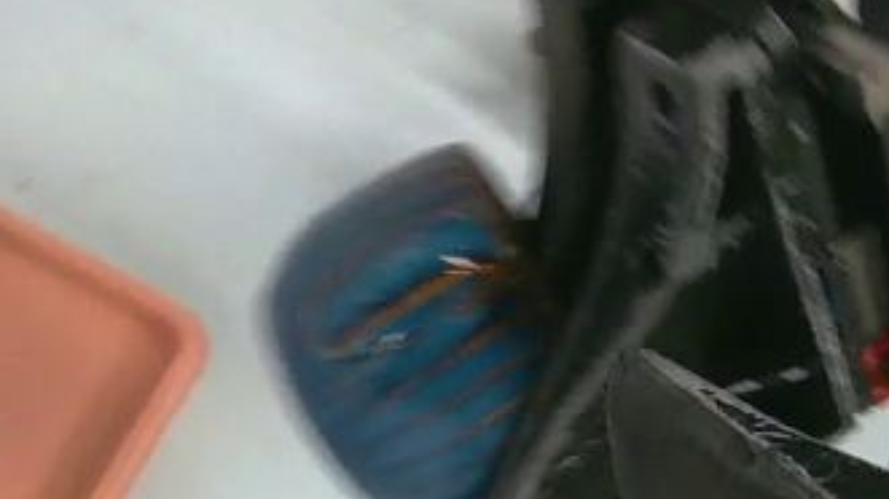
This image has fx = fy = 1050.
Prompt: Do we move right or left to line up with the orange tray near (95, 355)?
Response: Aligning the TCP with the orange tray near (95, 355) requires a shift to the left.

Prompt: Is the orange tray near (95, 355) beyond where the jaws end up after a 0.083 meters advance along their pointing direction? (Y/N)
Response: Y.

